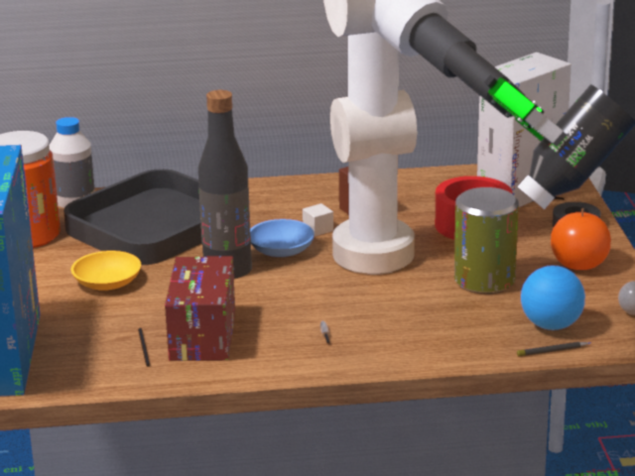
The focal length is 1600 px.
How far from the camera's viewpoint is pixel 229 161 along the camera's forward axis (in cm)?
189.4

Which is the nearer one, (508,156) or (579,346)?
(579,346)

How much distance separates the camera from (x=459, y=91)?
232.8 cm

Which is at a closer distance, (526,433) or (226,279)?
(226,279)

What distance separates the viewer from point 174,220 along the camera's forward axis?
6.891 ft

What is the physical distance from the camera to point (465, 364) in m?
1.770

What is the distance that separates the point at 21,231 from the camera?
1759 mm

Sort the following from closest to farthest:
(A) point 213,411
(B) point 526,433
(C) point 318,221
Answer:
(A) point 213,411
(C) point 318,221
(B) point 526,433

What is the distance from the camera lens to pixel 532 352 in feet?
5.843

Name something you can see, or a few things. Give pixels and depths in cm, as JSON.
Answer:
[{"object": "bowl", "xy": [106, 270], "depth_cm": 197.6}, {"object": "box", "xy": [200, 308], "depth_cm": 175.6}]

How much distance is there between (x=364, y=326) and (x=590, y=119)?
1.841 ft

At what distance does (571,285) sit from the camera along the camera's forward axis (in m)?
1.797

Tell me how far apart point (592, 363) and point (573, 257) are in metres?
0.200

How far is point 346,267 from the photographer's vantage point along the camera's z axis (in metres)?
1.968

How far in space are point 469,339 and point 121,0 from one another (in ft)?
2.431

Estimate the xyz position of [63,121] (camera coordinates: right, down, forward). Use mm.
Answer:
(-336, -154, 2122)

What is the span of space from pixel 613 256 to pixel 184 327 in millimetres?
569

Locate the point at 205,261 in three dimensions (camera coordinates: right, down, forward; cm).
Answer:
(-12.9, 2.7, 184.4)
